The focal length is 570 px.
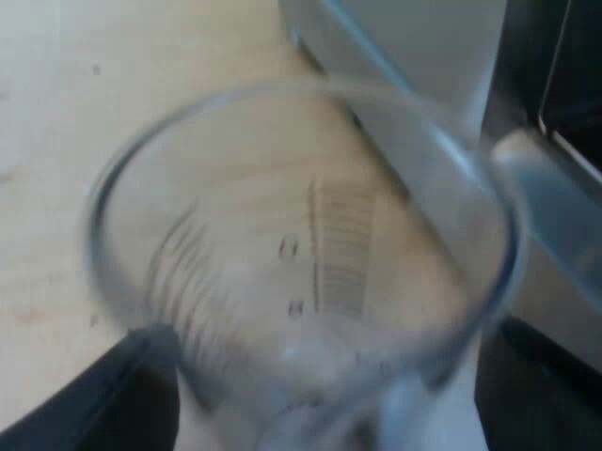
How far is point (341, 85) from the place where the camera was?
24.7cm

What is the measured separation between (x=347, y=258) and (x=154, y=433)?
113mm

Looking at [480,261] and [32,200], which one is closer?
[480,261]

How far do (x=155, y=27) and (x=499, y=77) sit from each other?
223 millimetres

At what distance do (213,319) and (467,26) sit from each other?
11.9 centimetres

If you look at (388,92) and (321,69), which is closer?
(388,92)

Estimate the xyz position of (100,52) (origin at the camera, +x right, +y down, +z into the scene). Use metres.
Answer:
(-0.109, -0.098, 0.301)

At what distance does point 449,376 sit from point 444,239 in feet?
0.175

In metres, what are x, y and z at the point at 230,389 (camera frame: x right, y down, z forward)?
(-0.024, 0.046, 0.175)

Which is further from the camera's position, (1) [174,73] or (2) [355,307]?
(1) [174,73]

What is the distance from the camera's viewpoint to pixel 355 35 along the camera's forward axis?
0.715 feet

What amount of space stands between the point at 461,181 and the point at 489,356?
9.6 centimetres

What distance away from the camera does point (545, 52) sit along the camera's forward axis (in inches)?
5.90

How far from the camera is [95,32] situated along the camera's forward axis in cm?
31.3

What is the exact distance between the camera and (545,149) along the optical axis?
6.40 inches

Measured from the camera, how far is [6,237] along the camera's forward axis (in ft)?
0.712

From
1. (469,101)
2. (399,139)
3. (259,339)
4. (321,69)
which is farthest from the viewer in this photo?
(321,69)

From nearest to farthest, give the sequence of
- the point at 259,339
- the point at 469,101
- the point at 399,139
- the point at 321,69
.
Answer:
the point at 469,101, the point at 259,339, the point at 399,139, the point at 321,69

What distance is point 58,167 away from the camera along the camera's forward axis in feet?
0.794

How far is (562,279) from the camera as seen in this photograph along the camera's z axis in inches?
5.59

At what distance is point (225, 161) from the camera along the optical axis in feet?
0.798

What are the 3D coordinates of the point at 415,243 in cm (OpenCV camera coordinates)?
(4.0, 0.1, 21.3)

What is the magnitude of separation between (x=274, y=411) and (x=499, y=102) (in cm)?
11.0
